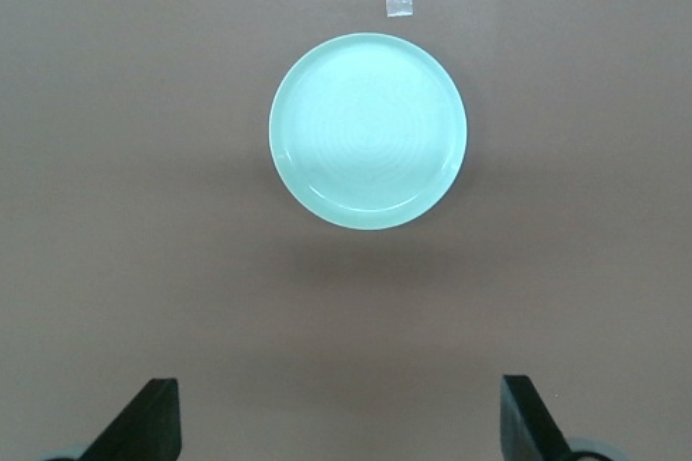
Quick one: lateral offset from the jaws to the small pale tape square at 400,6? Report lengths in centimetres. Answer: right 3.4 centimetres
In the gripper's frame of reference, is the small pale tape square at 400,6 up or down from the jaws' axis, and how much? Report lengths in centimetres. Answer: up 19.4 centimetres
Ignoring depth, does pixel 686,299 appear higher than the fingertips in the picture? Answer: yes
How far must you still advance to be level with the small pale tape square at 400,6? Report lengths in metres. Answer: 0.359 metres
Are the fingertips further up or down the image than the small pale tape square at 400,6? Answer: down
